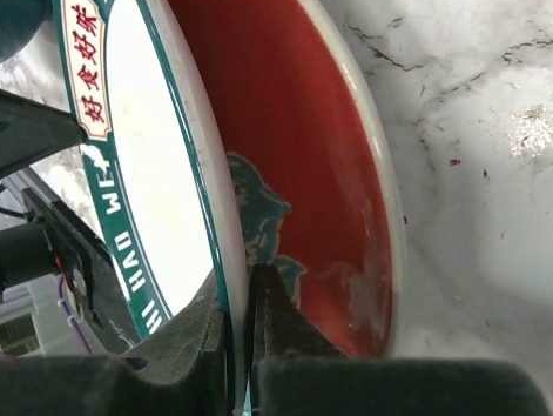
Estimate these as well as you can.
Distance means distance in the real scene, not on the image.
- I'd like to know the distance between pixel (189, 274) and pixel (470, 257).
- Roughly 13.2 cm.
- Estimate, in the real 3D scene, the distance from pixel (46, 201) to pixel (490, 261).
- Roughly 49.2 cm.
- Relative to the camera, is pixel (46, 201) farther off than pixel (189, 274)? Write 1 for yes and 0 for no.
- 1
- Depth estimate for pixel (5, 155), please.
- Roughly 23.9 cm.
